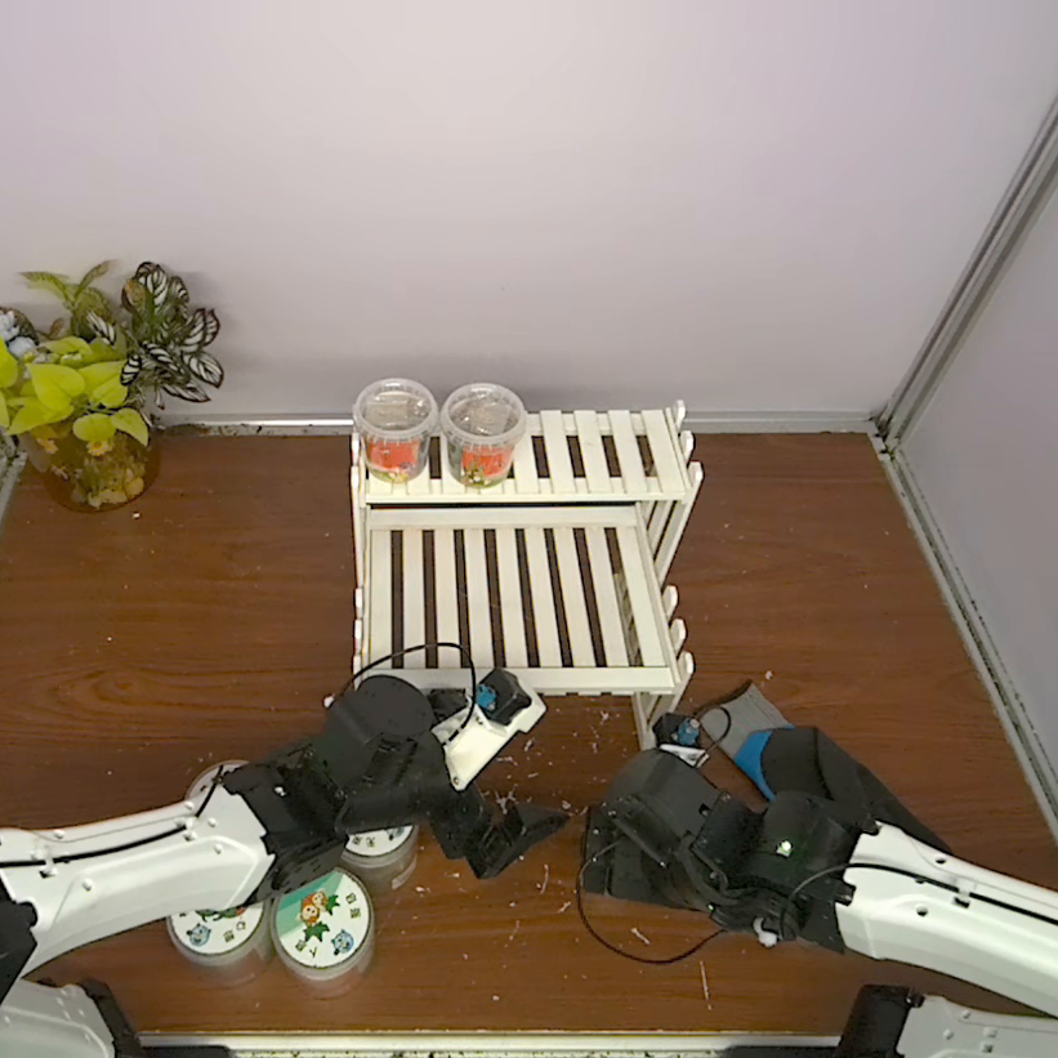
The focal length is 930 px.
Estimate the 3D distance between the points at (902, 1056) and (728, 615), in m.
0.492
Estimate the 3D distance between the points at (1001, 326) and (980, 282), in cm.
6.3
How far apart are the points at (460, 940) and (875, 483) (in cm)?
78.4
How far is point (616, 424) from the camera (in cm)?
85.3
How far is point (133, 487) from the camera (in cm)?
115.9
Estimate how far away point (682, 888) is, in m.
0.660
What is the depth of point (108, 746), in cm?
95.3
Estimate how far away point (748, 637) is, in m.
1.043
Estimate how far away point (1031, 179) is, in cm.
96.7
